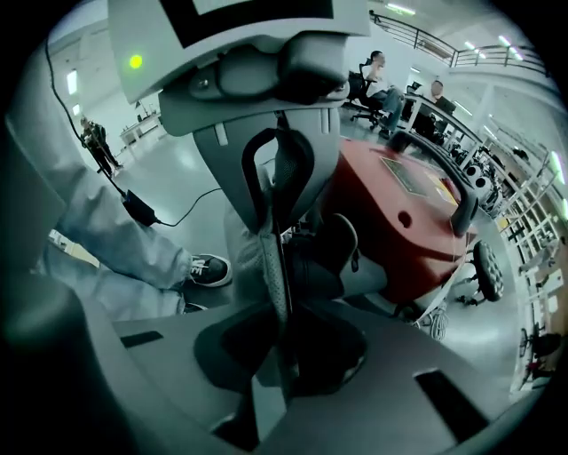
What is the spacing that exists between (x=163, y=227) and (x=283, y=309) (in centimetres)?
79.7

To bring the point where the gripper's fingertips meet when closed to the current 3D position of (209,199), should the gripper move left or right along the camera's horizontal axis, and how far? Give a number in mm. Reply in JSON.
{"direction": "left", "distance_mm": 396}

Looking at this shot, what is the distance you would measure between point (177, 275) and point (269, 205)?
44.9 centimetres

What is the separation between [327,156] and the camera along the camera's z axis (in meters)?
0.104

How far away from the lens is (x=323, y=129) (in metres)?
0.095

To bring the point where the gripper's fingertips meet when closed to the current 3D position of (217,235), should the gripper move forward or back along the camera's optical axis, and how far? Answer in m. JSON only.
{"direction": "forward", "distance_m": 0.443}

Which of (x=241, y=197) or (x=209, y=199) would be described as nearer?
(x=241, y=197)

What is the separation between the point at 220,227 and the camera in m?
0.571

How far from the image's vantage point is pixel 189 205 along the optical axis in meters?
0.644

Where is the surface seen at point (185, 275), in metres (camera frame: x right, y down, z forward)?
(-0.341, 0.170, 0.383)

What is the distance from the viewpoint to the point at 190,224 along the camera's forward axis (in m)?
0.578

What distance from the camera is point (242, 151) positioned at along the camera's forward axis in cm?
9.0

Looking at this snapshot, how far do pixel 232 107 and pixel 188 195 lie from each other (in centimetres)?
81.3

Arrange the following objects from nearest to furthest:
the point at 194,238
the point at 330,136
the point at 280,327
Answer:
the point at 280,327, the point at 330,136, the point at 194,238

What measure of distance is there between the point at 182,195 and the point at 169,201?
0.088m

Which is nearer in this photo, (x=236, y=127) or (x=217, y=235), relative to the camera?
(x=236, y=127)

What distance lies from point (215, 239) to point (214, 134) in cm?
53.8

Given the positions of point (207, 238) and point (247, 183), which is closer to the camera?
point (247, 183)

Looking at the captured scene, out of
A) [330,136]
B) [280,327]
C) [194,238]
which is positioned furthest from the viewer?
[194,238]

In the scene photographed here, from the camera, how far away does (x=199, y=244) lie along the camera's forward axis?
20.61 inches

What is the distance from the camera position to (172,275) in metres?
0.343

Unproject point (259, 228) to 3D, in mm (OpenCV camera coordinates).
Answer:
(-24, 2, 127)

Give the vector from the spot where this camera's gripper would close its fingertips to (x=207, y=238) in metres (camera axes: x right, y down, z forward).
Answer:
(-0.333, 0.001, 0.435)

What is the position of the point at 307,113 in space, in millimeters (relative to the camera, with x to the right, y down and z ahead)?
(18, -90, 87)

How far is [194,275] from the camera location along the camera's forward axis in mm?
401

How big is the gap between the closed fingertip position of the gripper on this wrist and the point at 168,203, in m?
0.896
